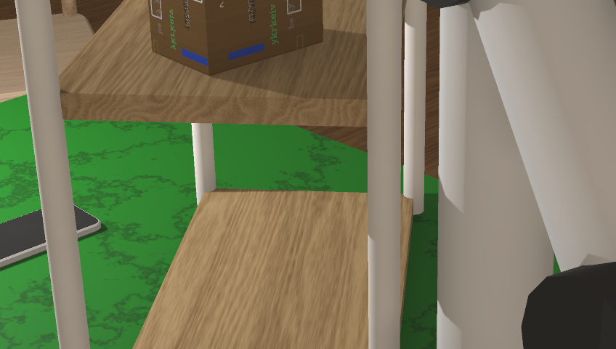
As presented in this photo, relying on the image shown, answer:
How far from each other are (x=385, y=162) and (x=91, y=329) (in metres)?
0.42

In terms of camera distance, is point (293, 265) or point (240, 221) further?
point (240, 221)

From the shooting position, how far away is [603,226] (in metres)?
0.56

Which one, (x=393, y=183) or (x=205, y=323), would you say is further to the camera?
(x=205, y=323)

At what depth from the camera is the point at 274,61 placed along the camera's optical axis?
0.83 metres

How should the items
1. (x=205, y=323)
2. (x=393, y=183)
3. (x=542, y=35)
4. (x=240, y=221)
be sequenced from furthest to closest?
(x=240, y=221), (x=205, y=323), (x=393, y=183), (x=542, y=35)

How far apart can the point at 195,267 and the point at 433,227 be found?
24.8cm

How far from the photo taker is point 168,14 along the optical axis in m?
0.82

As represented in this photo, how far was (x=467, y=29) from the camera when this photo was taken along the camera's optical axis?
65.4cm

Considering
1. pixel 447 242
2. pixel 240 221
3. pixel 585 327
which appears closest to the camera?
pixel 585 327

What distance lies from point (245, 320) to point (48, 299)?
0.20 metres

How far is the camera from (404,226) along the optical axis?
1199 millimetres

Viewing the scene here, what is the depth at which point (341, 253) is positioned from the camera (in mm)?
1154

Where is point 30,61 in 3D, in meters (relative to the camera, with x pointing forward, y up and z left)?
(0.765, 0.069, 0.170)

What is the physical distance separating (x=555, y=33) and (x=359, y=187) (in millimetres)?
738

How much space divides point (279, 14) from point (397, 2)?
0.12 meters

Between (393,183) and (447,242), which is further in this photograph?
(393,183)

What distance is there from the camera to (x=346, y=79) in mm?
792

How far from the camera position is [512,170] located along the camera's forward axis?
679mm

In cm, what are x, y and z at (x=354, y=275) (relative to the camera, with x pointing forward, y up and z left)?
(111.5, -9.0, -4.1)

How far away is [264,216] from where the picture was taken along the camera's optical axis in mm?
1227

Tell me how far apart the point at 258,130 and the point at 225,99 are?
0.70 meters

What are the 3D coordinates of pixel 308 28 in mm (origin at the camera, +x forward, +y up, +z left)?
(846, 98, 0)
